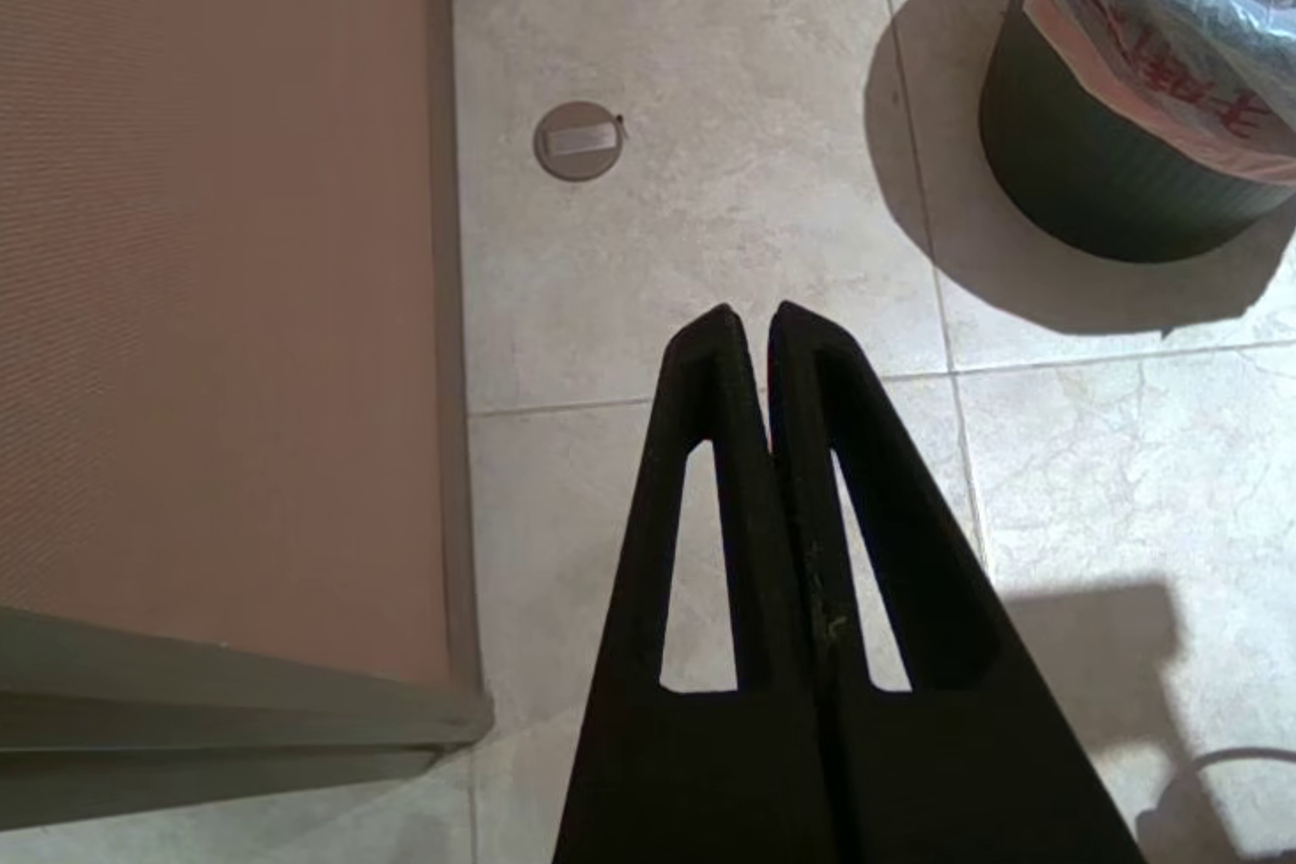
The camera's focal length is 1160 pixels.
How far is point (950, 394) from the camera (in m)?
0.714
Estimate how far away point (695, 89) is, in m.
0.793
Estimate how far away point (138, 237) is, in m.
0.283
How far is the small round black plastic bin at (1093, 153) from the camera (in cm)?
71.7
